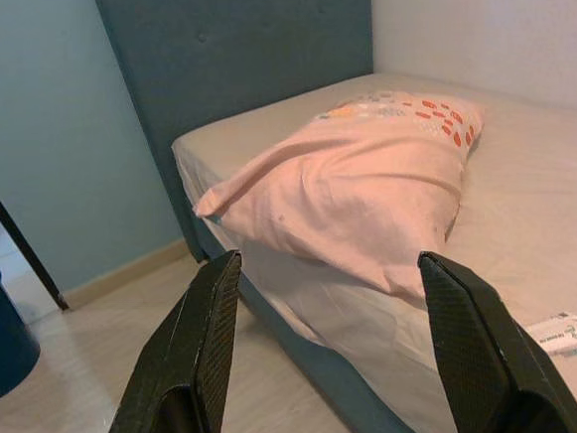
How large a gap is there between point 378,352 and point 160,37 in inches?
36.04

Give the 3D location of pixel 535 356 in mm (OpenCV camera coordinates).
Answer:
(45, 25, 72)

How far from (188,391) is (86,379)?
1.151 metres

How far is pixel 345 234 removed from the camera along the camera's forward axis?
1.857 feet

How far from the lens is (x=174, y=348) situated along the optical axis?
0.075 meters

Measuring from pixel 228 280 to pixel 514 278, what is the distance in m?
0.552

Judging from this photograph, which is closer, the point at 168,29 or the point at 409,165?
the point at 409,165

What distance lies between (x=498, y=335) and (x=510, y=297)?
510 millimetres

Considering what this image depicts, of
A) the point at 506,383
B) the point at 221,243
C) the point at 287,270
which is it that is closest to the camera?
the point at 506,383

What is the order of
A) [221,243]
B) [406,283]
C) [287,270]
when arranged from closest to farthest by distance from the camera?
[406,283] → [287,270] → [221,243]

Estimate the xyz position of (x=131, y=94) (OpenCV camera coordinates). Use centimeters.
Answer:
(-41.7, -32.4, 108.2)

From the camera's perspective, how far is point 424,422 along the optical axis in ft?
1.673

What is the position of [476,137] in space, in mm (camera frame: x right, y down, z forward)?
(396, -166, 841)

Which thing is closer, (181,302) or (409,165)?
(181,302)

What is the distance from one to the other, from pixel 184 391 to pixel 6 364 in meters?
1.210

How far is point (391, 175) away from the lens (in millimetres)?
574

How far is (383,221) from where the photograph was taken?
0.540 metres

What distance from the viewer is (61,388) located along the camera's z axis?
1023 mm

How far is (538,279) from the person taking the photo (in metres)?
0.534

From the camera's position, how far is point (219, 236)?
3.162 ft

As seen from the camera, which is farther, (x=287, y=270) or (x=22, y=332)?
(x=22, y=332)

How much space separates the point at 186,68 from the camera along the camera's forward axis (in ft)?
3.576

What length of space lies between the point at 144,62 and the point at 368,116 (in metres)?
0.630
